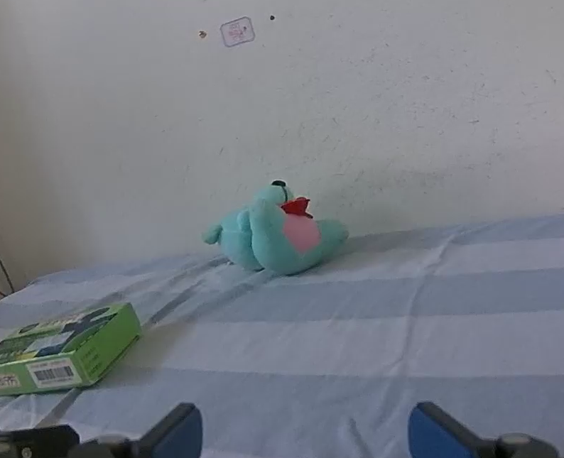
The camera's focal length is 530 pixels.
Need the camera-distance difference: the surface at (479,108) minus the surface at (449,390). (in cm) 19.7 cm
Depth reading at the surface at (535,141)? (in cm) 40.5 cm
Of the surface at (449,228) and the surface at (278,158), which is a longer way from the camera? the surface at (278,158)
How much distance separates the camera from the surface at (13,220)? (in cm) 73.7 cm
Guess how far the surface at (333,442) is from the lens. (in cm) 21.0 cm
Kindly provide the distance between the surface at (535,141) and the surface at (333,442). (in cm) 31.8 cm
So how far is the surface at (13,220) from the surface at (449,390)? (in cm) 71.3 cm
